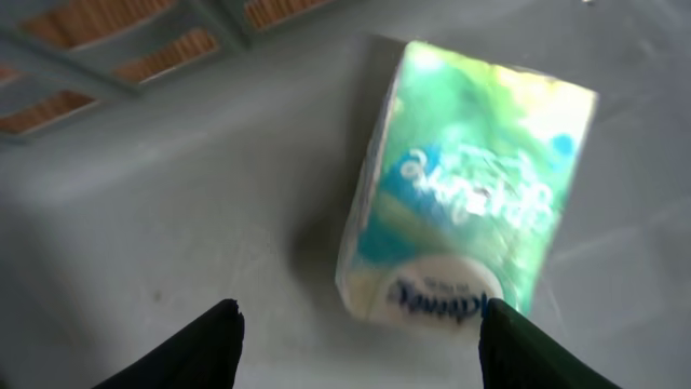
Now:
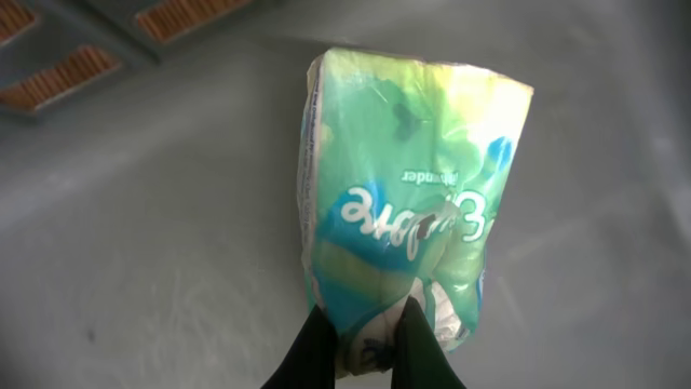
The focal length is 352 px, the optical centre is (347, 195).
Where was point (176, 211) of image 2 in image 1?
[246, 187]
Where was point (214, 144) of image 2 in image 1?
[286, 128]
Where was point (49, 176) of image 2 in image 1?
[138, 146]
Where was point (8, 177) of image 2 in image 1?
[104, 144]
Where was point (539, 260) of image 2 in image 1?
[581, 263]
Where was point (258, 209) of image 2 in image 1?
[320, 191]
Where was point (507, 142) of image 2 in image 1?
[570, 138]
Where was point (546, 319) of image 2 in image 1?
[584, 321]
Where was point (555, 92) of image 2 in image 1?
[611, 102]
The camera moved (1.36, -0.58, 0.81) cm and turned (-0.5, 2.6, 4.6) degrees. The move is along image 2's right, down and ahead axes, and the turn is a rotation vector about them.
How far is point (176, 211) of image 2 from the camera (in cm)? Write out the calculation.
Match in image 1: (246, 187)
Lens distortion: small
Without the rotation = (246, 187) rotated by (0.5, -2.6, -4.6) degrees = (228, 193)
Shift in x = 228 - 176 = 52 px
Pixels from centre = 228 - 347 = -119 px
Depth = (focal length * move right - pixels from centre * move ahead) / shift = (352 * 1.36 - (-119) * 0.81) / 52 = (478.72 - (-96.39)) / 52 = 575.11 / 52 = 11.1 cm
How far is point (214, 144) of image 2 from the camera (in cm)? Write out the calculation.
Match in image 1: (286, 128)
Lens distortion: small
Without the rotation = (286, 128) rotated by (0.5, -2.6, -4.6) degrees = (264, 130)
Shift in x = 264 - 214 = 50 px
Pixels from centre = 264 - 347 = -83 px
Depth = (focal length * move right - pixels from centre * move ahead) / shift = (352 * 1.36 - (-83) * 0.81) / 50 = (478.72 - (-67.23)) / 50 = 545.95 / 50 = 10.9 cm
